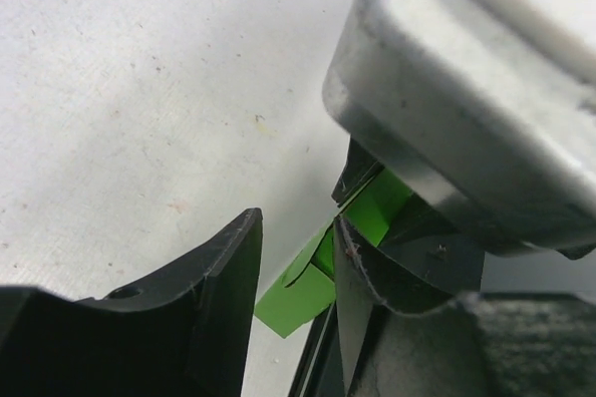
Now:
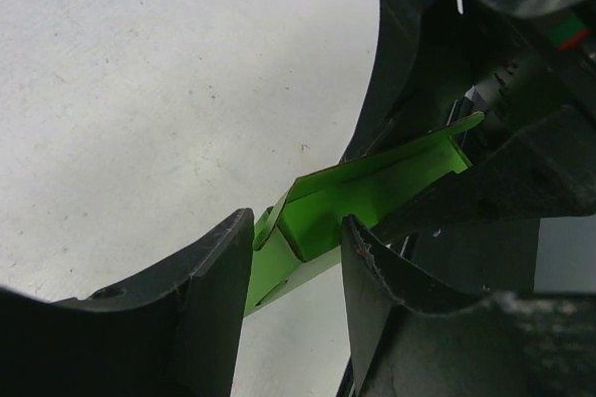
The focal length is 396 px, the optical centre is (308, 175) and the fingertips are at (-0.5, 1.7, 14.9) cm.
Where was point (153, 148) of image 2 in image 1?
[95, 129]
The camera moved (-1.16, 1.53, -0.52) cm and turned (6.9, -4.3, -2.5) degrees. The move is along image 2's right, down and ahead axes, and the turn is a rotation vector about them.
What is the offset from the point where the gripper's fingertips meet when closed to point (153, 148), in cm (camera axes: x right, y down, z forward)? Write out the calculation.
Same point in image 1: (95, 129)
Lens distortion: small
With the camera's turn undone = (95, 129) rotated by (-6.9, 4.3, 2.5) degrees = (134, 169)
Disparity in y = 169 − 148 = 21 px
Pixels from centre = 169 − 175 = -6 px
Depth = (focal length × move down − pixels from centre × move ahead) ÷ disparity = (396 × 1.53 − (-6) × (-0.52)) ÷ 21 = (605.88 − 3.12) ÷ 21 = 602.76 ÷ 21 = 28.7 cm
Right of the camera ≈ -11.4 cm
Down from the camera ≈ -2.0 cm
Offset = (right, down, depth) − fingertips = (-11.4, -2.0, 28.7) − (-0.5, 1.7, 14.9) = (-10.9, -3.7, 13.8) cm
Between the fingers? no
